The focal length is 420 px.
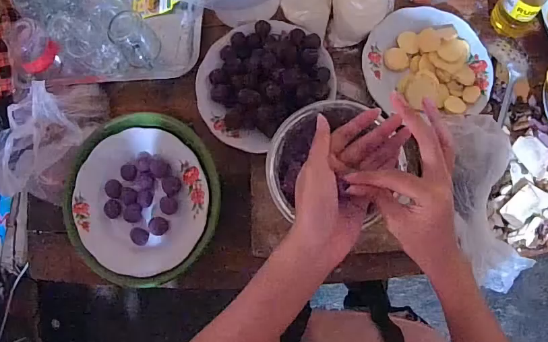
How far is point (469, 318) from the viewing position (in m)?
0.338

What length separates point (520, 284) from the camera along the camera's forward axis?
1265 mm

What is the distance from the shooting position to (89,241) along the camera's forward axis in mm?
574

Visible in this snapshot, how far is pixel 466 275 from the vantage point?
331mm

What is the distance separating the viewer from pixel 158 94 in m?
0.669

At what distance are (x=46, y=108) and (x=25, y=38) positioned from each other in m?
0.186

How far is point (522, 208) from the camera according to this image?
0.550 meters

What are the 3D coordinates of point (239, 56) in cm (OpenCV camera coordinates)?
(-5.5, -17.4, 61.8)

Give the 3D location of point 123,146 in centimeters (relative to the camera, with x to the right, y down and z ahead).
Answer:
(-22.7, -3.2, 59.7)

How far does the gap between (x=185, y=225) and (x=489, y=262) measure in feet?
1.390

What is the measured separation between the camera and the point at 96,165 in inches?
23.39

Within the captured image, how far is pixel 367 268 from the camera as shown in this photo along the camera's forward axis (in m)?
0.583

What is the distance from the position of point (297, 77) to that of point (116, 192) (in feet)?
1.048

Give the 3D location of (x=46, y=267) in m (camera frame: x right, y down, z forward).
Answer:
(-0.398, 0.177, 0.633)

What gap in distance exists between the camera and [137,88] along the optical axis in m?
0.680
